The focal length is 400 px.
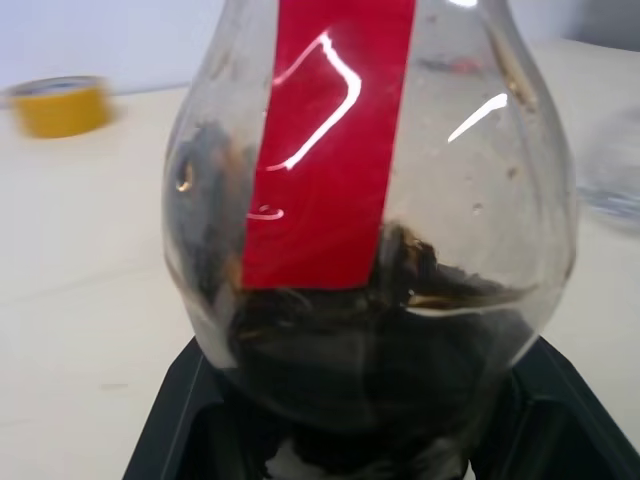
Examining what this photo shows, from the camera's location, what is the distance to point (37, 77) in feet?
1.481

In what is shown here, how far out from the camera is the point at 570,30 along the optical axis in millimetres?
810

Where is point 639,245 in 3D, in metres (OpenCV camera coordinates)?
(0.173, 0.002, 0.210)

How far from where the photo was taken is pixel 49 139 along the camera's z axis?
38.4 centimetres

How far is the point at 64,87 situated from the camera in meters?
0.392

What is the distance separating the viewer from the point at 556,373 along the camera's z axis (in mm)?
69

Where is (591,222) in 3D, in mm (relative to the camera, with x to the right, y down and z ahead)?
(155, -11, 223)

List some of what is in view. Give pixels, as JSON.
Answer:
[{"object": "drink", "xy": [379, 360]}]

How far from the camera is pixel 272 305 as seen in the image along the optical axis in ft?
0.246

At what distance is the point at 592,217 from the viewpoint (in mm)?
226

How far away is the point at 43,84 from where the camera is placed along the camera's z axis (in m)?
0.413
